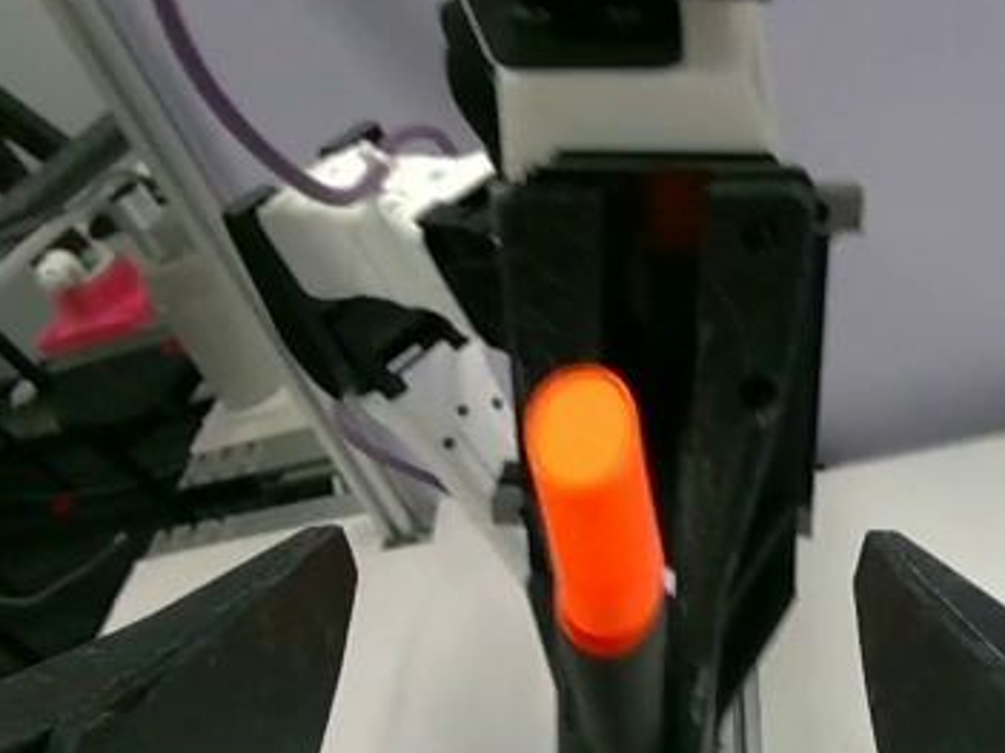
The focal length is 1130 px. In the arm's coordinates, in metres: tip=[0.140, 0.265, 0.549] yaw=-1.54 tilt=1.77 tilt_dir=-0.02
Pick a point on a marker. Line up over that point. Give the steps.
Marker: pixel (588, 502)
Going straight down, the gripper lands: below the picture
Offset right in the picture ≈ -0.002 m
Offset up in the picture ≈ 0.007 m
Picture right, in the arm's axes = (cos(yaw), sin(yaw)) = (cos(-1.54), sin(-1.54)) = (0.031, -1.000)
Picture up, in the arm's axes = (-sin(yaw), cos(yaw)) = (1.000, 0.031)
Move = offset right · picture right + offset up · picture up = -0.002 · (0.031, -1.000) + 0.007 · (1.000, 0.031) = (0.007, 0.002) m
Goal = tip + move = (0.140, 0.265) + (0.007, 0.002) = (0.147, 0.267) m
Length of the move = √(0.007² + 0.002²) = 0.007 m
Lined up before moving (within 0.02 m)? 0.007 < 0.02, so yes
